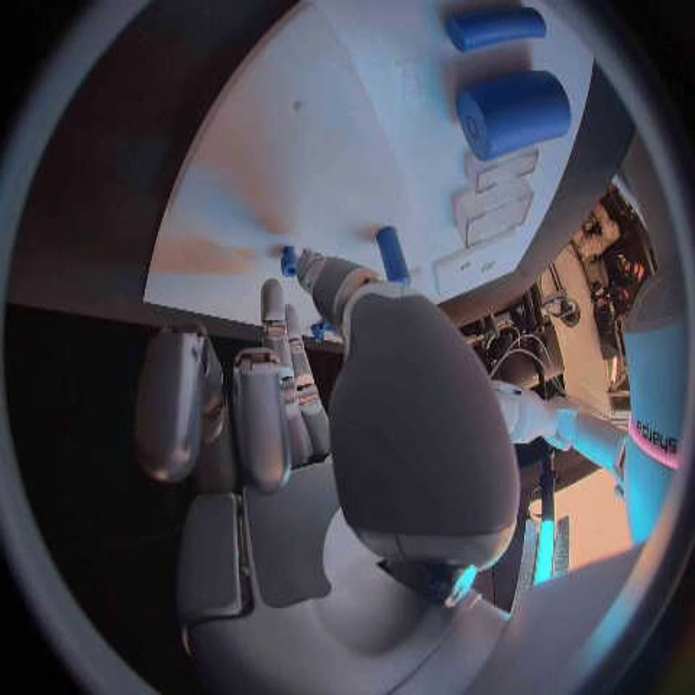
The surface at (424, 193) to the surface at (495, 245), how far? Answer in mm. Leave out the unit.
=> 147
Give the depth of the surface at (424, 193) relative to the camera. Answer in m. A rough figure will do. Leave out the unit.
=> 0.12
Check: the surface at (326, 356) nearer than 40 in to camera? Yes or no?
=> yes
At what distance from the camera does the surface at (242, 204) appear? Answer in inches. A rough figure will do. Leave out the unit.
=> 4
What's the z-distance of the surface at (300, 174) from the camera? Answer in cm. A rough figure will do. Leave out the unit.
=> 9
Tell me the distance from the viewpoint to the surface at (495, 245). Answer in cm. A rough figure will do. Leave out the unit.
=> 19
